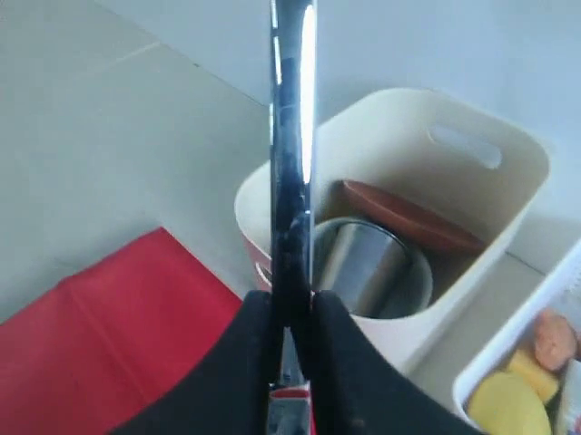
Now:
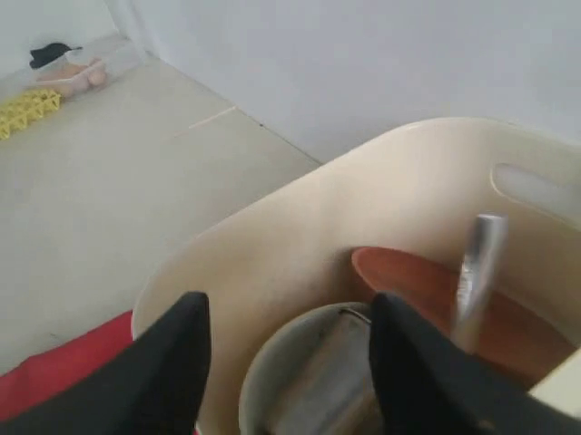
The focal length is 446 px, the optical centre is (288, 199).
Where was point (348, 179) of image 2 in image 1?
[344, 130]
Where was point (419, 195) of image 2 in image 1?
[382, 141]
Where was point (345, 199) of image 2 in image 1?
[340, 144]
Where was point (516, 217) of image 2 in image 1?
[444, 156]
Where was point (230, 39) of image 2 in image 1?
out of view
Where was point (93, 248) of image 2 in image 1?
[64, 183]
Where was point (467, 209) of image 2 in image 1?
[411, 151]
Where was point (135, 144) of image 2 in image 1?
[62, 78]
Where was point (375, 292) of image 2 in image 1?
[376, 205]
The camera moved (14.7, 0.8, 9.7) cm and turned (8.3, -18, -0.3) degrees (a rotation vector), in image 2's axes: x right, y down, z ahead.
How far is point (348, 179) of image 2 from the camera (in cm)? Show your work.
In image 1: (344, 130)
Lens distortion: small
Without the rotation = (344, 130) rotated by (-8.3, 18, 0.3) degrees = (496, 193)
Shift in x = 496 - 348 = 148 px
Pixels from centre = 496 - 288 = 208 px
Depth = (focal length × move right - pixels from centre × move ahead) / shift = (446 × 14.7 - 208 × 9.7) / 148 = (6556.2 - 2017.6) / 148 = 4538.6 / 148 = 30.7 cm
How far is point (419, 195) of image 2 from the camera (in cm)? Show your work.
In image 1: (382, 141)
Lens distortion: small
Without the rotation = (382, 141) rotated by (-8.3, 18, 0.3) degrees = (543, 204)
Shift in x = 543 - 419 = 124 px
Pixels from centre = 543 - 288 = 255 px
Depth = (focal length × move right - pixels from centre × move ahead) / shift = (446 × 14.7 - 255 × 9.7) / 124 = (6556.2 - 2473.5) / 124 = 4082.7 / 124 = 32.9 cm
